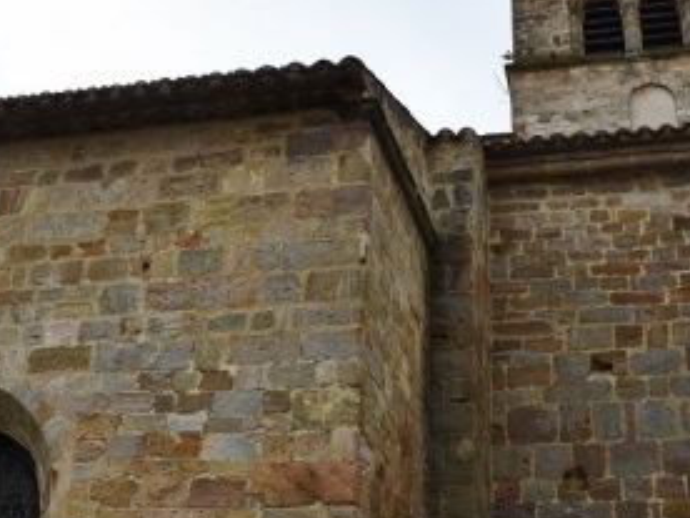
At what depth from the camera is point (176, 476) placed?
19.5 feet

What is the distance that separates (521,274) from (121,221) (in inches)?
130

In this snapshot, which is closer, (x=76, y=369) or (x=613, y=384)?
(x=76, y=369)

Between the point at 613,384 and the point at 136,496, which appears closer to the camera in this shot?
the point at 136,496

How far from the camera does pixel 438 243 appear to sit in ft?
26.5

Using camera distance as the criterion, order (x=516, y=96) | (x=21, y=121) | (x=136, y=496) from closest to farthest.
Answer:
(x=136, y=496), (x=21, y=121), (x=516, y=96)

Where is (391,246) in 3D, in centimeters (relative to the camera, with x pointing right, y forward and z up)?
(30, 694, 8)

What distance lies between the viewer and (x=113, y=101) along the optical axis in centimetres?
713

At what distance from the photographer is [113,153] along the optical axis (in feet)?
23.6

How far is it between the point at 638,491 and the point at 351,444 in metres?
2.79

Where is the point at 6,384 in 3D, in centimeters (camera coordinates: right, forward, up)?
(-198, 652, -73)

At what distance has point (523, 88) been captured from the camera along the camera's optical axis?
15003mm

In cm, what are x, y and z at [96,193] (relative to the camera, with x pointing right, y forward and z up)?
(-159, 706, 42)

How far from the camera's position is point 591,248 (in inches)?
336

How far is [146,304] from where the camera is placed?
6.53m

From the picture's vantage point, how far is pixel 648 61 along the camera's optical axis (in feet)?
48.5

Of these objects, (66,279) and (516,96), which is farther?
(516,96)

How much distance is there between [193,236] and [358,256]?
1.10 metres

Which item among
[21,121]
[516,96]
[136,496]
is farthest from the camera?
[516,96]

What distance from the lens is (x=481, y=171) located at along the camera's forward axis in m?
8.66

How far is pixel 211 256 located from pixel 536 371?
9.38ft

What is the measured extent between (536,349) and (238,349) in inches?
114

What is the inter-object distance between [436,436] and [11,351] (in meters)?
2.81
